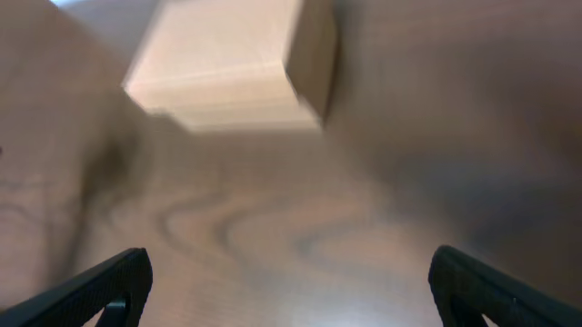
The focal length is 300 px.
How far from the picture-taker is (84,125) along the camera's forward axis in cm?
53.4

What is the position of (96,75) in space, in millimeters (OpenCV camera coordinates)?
(-385, -174, 588)

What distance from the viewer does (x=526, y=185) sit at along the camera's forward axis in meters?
0.225

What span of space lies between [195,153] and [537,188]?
0.354 meters

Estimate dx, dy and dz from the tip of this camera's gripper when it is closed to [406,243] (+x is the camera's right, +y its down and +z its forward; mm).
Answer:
(99, 33, 149)

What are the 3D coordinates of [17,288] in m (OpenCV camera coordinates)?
(-0.404, 0.189, 0.437)

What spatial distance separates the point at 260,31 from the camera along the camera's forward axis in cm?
26.3

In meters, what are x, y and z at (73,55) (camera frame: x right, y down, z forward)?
(-0.496, -0.245, 0.673)

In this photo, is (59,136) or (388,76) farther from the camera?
(59,136)

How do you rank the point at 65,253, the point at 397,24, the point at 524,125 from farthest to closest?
the point at 65,253, the point at 397,24, the point at 524,125

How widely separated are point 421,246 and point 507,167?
0.306ft

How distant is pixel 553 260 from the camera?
20.2 centimetres

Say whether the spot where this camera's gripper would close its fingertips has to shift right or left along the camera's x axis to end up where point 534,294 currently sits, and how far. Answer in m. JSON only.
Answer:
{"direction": "right", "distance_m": 0.052}

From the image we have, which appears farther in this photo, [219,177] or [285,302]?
[219,177]

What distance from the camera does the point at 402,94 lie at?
11.65 inches

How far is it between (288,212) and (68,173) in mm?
423

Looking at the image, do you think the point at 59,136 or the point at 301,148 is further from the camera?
the point at 59,136

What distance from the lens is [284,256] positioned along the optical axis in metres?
0.284

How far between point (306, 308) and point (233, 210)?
129 mm

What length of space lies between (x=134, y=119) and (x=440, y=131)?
0.441 metres

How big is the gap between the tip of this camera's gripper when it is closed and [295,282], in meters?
0.191

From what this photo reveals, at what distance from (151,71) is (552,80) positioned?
1.221 ft

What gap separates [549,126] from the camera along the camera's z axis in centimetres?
23.2

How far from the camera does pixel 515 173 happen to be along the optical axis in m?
0.230

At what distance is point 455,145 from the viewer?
25.7cm

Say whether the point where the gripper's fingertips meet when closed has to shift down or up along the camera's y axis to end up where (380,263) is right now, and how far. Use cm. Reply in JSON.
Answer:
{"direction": "down", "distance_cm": 5.1}

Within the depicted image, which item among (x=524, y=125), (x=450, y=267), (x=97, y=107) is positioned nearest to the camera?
(x=450, y=267)
